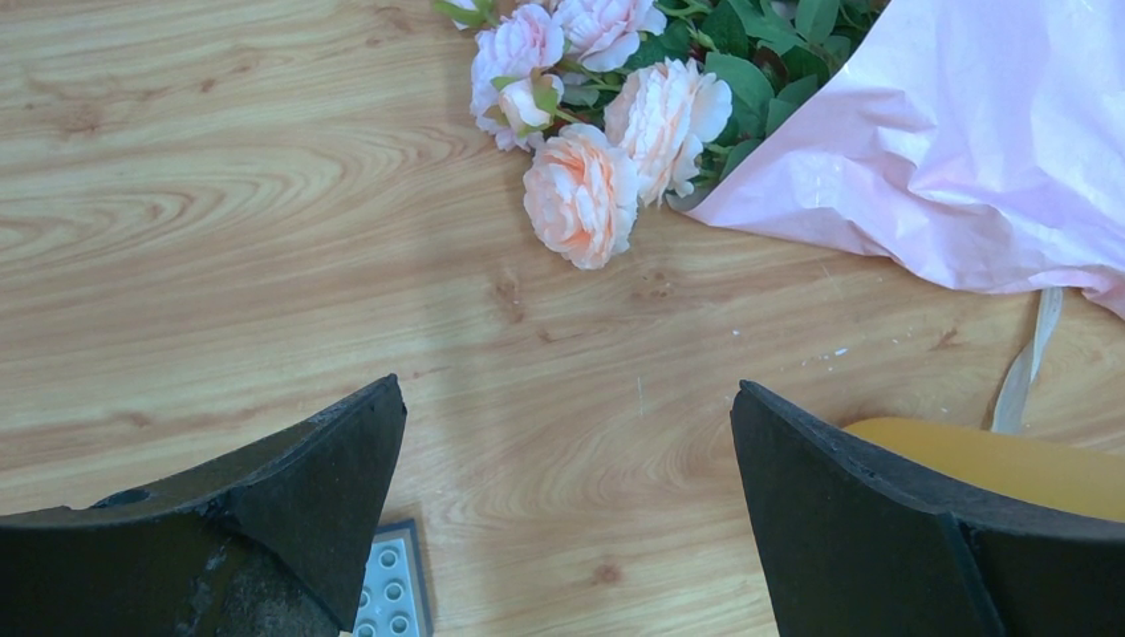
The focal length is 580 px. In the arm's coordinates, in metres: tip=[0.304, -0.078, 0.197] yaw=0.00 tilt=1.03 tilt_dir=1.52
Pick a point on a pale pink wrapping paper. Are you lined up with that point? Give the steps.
Pale pink wrapping paper: at (943, 166)
Going straight down, the gripper lands at: (536, 395)
Gap right in the picture ≈ 0.218 m
Gap up in the picture ≈ 0.127 m
Picture right, in the arm's axes = (cos(yaw), sin(yaw)) = (cos(0.00), sin(0.00)) = (1.000, 0.000)
Picture up, in the arm's axes = (-sin(yaw), cos(yaw)) = (0.000, 1.000)
Move = gap right * picture right + gap up * picture up = 0.218 * (1.000, 0.000) + 0.127 * (0.000, 1.000) = (0.218, 0.127) m
Goal = tip + move = (0.304, -0.078) + (0.218, 0.127) = (0.522, 0.049) m
Distance to move = sqrt(0.218^2 + 0.127^2) = 0.252 m
Lined up (within 0.02 m)? 0.252 >= 0.02, so no
